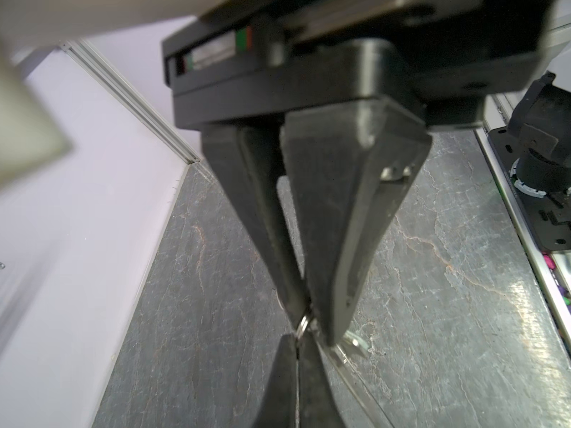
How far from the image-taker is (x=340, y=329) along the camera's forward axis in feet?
0.275

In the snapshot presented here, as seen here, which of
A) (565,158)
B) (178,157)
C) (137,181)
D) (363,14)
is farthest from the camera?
(178,157)

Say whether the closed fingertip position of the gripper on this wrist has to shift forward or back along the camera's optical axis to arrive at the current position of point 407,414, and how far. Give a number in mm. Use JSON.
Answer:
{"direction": "forward", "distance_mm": 179}

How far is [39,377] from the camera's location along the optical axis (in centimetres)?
43.3

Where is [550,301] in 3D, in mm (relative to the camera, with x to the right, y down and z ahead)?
(304, 94, 266)

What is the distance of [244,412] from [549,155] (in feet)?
1.576

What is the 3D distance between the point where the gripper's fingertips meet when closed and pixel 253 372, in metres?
0.332

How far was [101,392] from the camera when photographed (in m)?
0.482

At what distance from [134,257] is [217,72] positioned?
2.160ft

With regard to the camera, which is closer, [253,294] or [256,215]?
[256,215]

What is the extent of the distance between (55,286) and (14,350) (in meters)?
0.101

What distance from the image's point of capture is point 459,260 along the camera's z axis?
320 mm

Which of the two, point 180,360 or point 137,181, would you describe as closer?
point 180,360

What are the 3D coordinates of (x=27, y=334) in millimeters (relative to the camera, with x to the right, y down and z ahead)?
(-443, 192, 430)

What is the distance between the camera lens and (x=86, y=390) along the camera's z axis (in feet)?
1.584

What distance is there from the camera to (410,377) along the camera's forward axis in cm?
28.7

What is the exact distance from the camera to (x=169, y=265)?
571 millimetres

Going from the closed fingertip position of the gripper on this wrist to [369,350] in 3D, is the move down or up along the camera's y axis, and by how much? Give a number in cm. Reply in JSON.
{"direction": "down", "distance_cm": 12.0}

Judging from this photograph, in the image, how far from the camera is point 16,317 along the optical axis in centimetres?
42.1

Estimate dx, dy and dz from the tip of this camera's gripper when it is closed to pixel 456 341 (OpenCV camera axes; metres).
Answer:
(0.203, 0.093, 0.188)

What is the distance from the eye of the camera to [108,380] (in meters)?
0.488

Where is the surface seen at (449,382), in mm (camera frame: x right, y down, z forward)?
(187, 179, 269)

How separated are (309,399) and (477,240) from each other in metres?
0.365

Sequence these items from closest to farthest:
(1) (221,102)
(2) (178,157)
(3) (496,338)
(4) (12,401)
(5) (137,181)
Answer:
1. (1) (221,102)
2. (3) (496,338)
3. (4) (12,401)
4. (5) (137,181)
5. (2) (178,157)

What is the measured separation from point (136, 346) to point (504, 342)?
1.984ft

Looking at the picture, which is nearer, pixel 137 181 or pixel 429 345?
pixel 429 345
